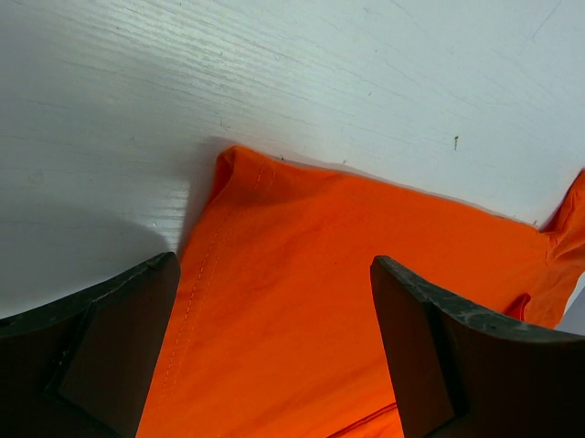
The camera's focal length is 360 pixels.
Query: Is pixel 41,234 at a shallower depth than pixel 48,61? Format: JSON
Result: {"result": false}
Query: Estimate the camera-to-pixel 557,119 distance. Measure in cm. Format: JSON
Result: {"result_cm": 27.7}
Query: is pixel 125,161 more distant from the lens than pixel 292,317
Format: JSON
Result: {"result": false}
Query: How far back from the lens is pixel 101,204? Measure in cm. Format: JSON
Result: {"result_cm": 12.8}
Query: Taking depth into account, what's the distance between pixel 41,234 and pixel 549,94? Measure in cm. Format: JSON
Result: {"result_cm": 31.7}
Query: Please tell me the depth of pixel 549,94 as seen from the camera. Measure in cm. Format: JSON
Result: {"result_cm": 25.3}
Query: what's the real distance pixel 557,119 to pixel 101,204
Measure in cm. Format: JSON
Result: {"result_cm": 32.4}
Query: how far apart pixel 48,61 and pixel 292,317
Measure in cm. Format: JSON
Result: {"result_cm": 16.9}
